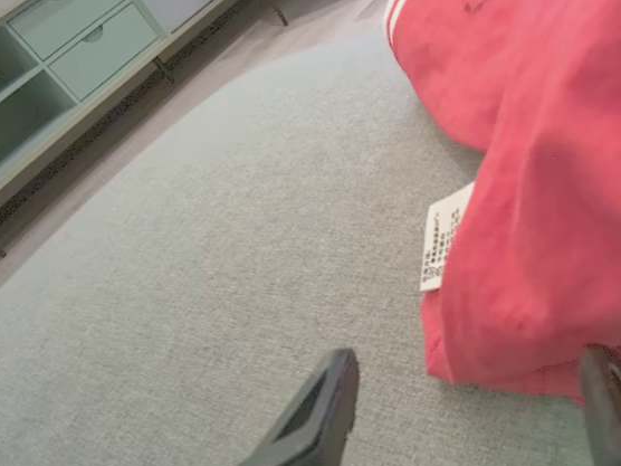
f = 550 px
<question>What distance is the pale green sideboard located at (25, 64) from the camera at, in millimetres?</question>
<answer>2119 millimetres.</answer>
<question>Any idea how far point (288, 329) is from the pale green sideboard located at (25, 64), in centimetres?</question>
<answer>217.4 centimetres.</answer>
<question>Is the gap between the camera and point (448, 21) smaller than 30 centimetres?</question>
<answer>Yes.</answer>
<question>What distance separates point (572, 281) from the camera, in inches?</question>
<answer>3.7 inches.</answer>
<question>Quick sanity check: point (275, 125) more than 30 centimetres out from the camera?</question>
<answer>Yes.</answer>
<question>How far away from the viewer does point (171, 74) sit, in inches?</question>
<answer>103.5 inches.</answer>
